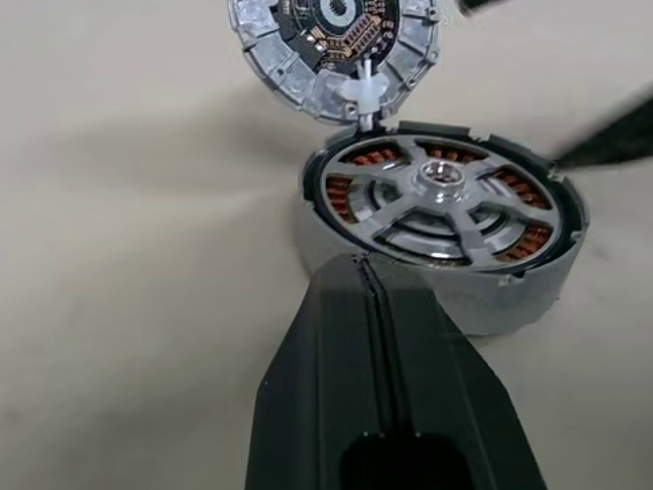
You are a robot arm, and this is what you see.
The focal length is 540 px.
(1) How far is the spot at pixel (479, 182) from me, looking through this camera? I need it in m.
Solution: 0.189 m
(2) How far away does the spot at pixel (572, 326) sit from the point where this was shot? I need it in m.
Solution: 0.177 m
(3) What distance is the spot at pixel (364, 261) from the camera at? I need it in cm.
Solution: 9.1 cm
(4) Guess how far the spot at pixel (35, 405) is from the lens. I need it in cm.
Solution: 13.9 cm
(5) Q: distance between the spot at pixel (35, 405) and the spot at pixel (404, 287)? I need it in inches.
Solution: 4.4 in
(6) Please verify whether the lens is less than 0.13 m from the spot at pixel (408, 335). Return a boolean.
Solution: true
